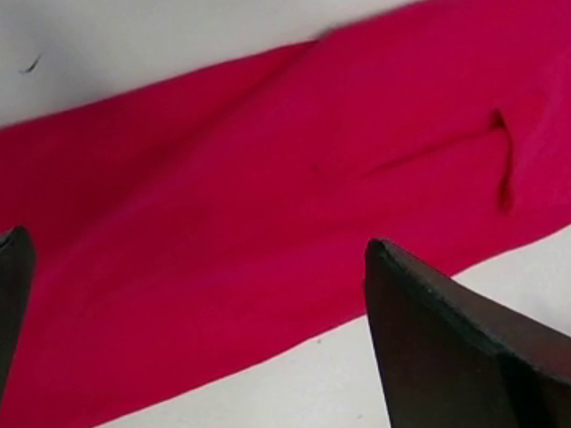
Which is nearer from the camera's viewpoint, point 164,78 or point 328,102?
point 164,78

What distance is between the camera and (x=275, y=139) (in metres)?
0.356

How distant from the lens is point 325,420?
0.502 m

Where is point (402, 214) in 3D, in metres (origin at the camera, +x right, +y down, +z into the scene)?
(0.078, 0.000, 0.436)

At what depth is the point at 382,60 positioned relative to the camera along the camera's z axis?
14.54 inches

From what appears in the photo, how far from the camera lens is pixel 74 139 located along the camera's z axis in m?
0.294

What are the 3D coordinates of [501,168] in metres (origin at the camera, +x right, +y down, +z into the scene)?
(0.152, -0.033, 0.463)

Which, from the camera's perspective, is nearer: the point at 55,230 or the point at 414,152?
the point at 55,230

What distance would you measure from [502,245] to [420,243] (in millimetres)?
88

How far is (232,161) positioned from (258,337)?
129 millimetres

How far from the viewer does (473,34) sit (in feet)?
1.299

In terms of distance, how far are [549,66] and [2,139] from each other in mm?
359

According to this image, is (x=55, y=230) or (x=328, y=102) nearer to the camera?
(x=55, y=230)

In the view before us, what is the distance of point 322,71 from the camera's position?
351 millimetres

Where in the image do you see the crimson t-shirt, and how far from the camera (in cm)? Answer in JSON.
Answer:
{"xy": [353, 187], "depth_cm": 40.3}

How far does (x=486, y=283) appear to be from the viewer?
532mm

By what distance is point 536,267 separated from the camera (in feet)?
1.845

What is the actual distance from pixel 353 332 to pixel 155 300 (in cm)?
17.0
